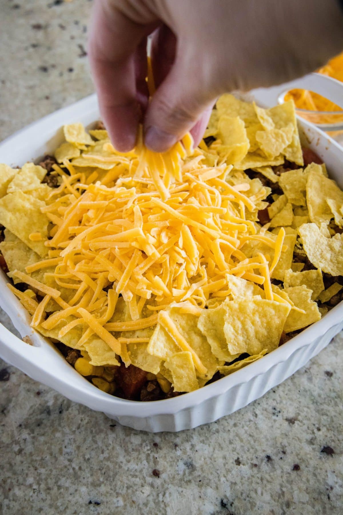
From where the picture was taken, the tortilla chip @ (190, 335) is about 37.0 cm away.
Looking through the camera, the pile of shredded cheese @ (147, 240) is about 37.0 cm away.
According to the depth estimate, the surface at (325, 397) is 41.5 cm from the camera.
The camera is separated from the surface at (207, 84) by 25.5 cm.
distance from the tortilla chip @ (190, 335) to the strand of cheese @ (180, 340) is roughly 1.1 cm
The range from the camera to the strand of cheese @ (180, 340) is 36.1 cm.
